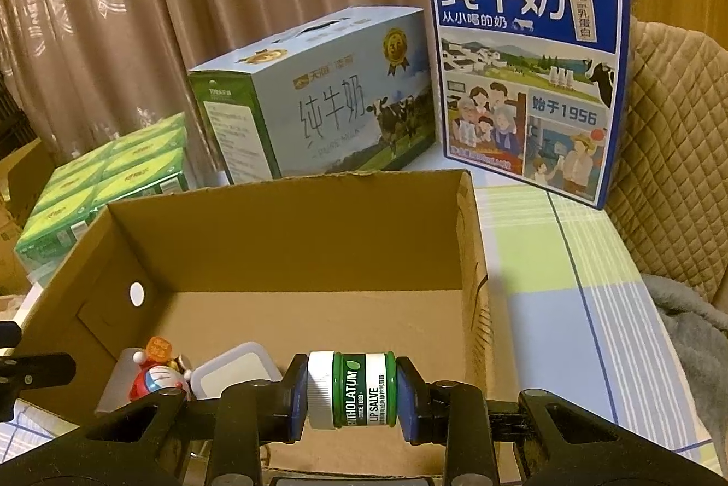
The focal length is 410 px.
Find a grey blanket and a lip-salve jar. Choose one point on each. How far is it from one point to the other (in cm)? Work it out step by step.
Grey blanket: at (697, 328), depth ≈ 49.3 cm
Lip-salve jar: at (351, 389), depth ≈ 12.3 cm
Gap across the image ≈ 57.4 cm
Depth gap = 49.3 - 12.3 = 37.0 cm
Straight-line distance = √(gap across the image² + depth gap²) = √(57.4² + 37.0²) = 68.3 cm
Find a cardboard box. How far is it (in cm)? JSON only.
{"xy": [335, 93], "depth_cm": 39.1}
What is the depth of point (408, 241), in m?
0.330
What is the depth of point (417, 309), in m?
0.358
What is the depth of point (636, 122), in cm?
42.7
